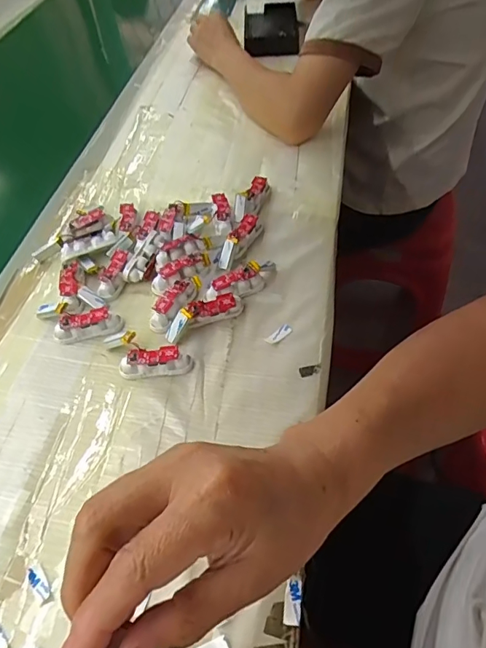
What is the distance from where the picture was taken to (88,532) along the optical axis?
184mm

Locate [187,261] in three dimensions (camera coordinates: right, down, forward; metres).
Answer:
(-0.055, -0.062, 0.484)

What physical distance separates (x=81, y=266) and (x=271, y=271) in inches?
7.67

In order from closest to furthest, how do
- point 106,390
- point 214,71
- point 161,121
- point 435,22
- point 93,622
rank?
point 93,622
point 106,390
point 435,22
point 161,121
point 214,71

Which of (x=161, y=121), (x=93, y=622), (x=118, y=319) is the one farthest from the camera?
(x=161, y=121)

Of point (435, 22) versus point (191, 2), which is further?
point (191, 2)

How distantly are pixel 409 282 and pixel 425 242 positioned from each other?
102 millimetres

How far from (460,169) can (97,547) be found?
87.6 cm

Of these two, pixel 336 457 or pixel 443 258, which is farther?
pixel 443 258

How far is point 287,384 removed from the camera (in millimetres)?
408

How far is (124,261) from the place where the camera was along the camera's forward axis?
489 millimetres

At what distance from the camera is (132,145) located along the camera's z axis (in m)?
0.643

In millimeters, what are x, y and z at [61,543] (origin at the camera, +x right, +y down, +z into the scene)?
(-128, 155, 335)

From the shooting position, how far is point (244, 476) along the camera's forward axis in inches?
7.83

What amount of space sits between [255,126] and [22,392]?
0.471m

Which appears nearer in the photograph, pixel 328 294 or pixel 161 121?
pixel 328 294

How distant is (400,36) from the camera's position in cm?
63.2

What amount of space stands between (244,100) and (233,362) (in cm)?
44.1

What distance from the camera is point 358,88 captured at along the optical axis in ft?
2.467

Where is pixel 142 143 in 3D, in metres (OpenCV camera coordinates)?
(-0.134, -0.239, 0.648)

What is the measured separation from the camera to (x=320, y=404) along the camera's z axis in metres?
0.405

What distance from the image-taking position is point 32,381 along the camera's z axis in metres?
0.420

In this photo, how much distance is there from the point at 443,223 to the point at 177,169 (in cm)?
56.5
